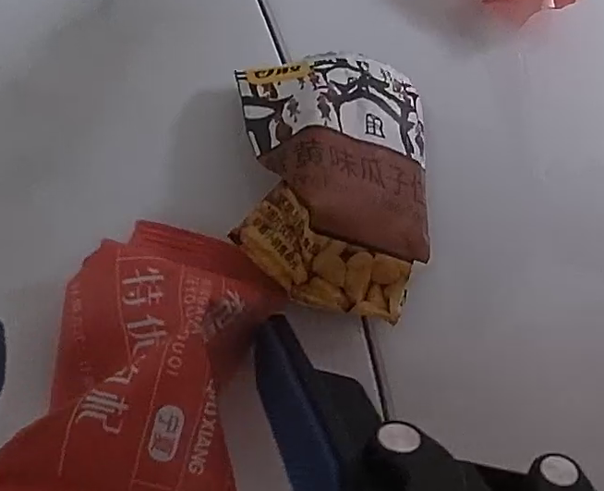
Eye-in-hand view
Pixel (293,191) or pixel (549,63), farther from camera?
pixel (549,63)
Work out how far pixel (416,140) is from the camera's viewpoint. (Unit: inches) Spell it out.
six inches
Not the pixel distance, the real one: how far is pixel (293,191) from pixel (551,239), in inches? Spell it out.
three inches
